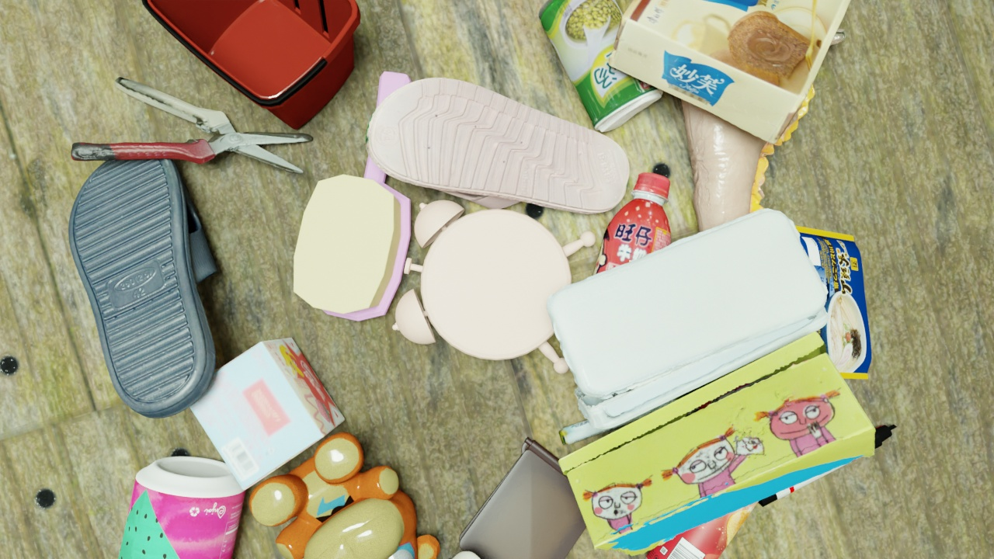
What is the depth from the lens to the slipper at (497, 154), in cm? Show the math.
Edge pixels: (372, 114), (626, 188)
Real size across the view ≈ 23.7 cm
Size in the image = √((626 − 372)² + (188 − 114)²) = 265 px
Focal length ≈ 710 px
Distance = focal length × real size / size in the image = 710 × 23.7 / 265 = 63.5 cm
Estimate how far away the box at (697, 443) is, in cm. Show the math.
Edge pixels: (579, 512), (850, 389)
Real size across the view ≈ 23.7 cm
Size in the image = √((850 − 579)² + (512 − 389)²) = 298 px
Distance = focal length × real size / size in the image = 710 × 23.7 / 298 = 56.5 cm
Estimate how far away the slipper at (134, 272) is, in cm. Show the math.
Edge pixels: (108, 161), (185, 410)
Real size across the view ≈ 22.2 cm
Size in the image = √((185 − 108)² + (410 − 161)²) = 261 px
Distance = focal length × real size / size in the image = 710 × 22.2 / 261 = 60.4 cm
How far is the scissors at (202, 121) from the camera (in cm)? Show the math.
Edge pixels: (71, 157), (302, 169)
Real size across the view ≈ 20.5 cm
Size in the image = √((302 − 71)² + (169 − 157)²) = 231 px
Distance = focal length × real size / size in the image = 710 × 20.5 / 231 = 63.0 cm
